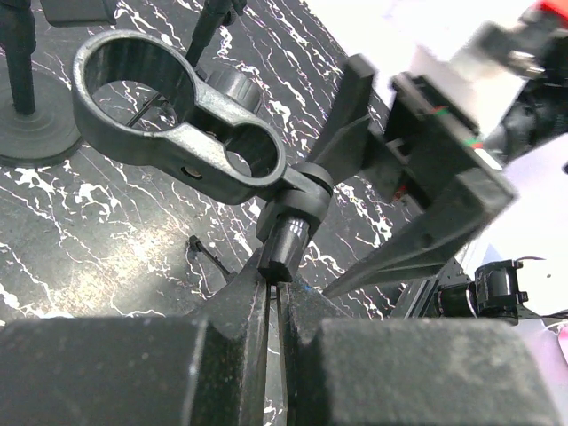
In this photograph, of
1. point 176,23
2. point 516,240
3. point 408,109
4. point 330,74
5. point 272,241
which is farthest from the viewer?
point 516,240

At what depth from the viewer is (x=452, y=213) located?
0.170m

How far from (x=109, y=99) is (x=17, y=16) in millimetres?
175

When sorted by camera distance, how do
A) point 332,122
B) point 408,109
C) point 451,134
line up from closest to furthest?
point 451,134 → point 408,109 → point 332,122

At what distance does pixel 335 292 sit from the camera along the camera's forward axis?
0.227 metres

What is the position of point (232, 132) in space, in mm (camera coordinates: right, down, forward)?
(-12, -22, 94)

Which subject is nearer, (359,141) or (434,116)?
(434,116)

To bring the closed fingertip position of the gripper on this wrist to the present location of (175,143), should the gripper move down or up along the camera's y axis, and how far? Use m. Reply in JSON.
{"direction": "up", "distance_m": 0.036}

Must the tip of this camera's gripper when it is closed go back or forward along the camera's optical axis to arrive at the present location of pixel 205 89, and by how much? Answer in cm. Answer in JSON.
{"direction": "back", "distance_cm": 6.0}

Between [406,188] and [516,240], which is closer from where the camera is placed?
[406,188]

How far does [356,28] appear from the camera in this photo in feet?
2.286

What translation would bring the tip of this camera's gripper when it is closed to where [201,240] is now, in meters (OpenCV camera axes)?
(-0.088, 0.011, 0.262)

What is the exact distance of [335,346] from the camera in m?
0.038

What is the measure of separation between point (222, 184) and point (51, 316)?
308mm

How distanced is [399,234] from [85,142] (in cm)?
34.8

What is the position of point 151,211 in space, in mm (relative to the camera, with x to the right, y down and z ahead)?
(-143, -5, 392)

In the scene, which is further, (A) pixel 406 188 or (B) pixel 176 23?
(B) pixel 176 23

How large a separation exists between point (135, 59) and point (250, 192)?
0.046 meters

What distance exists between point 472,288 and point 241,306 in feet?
1.851

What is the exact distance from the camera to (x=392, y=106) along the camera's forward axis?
0.215 metres

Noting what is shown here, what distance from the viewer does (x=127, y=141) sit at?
3.22 inches

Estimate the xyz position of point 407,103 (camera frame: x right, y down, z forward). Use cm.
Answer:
(7.5, -6.5, 19.9)

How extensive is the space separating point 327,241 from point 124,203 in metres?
0.280

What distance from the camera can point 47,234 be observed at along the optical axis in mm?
332

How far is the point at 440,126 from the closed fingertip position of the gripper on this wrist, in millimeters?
110

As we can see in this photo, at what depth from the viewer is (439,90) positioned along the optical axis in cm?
18.1

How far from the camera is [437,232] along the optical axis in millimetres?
181
